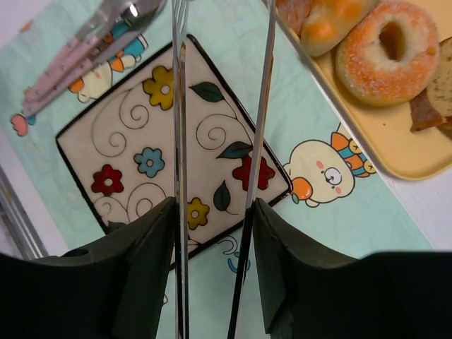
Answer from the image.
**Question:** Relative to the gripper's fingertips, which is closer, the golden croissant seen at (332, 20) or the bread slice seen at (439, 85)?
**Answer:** golden croissant

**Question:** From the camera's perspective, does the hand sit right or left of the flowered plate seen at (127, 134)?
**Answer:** right

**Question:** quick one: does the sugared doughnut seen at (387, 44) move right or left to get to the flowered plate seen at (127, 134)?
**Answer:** left

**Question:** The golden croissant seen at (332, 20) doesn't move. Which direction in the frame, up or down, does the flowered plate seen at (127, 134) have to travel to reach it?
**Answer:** up

